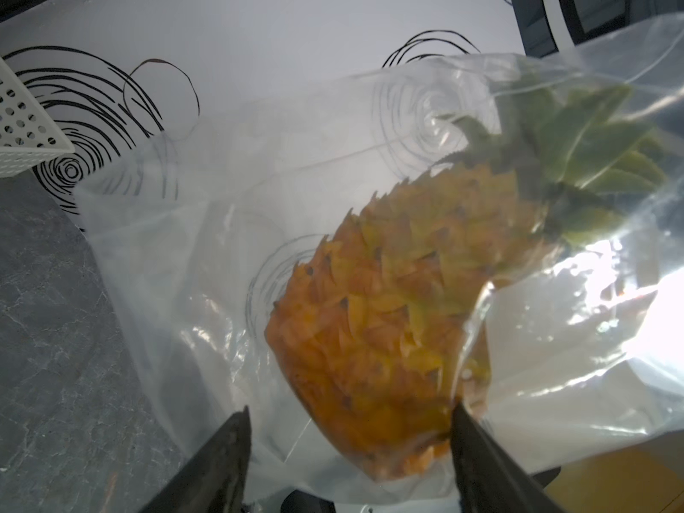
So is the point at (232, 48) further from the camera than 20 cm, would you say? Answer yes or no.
Yes
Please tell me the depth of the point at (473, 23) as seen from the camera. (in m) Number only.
0.614
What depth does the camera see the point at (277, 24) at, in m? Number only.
0.531
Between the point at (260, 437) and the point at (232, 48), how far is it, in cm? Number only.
58.4
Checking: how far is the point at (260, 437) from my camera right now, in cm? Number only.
20.8
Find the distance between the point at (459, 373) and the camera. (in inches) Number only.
3.0
